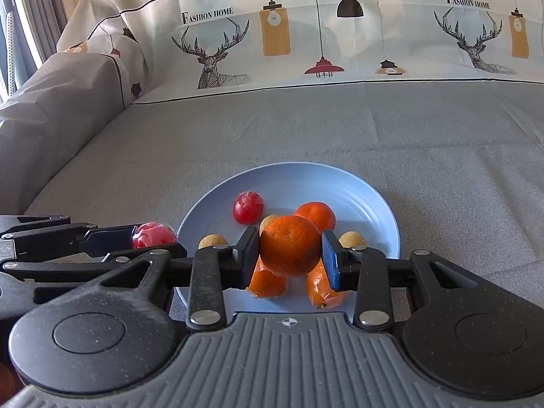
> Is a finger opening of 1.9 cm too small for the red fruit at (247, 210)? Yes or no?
Yes
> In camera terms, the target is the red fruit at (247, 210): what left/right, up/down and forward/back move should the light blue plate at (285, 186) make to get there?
3.6 cm to the left; 2.1 cm down; 3.6 cm back
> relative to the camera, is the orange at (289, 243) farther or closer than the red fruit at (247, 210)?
Closer
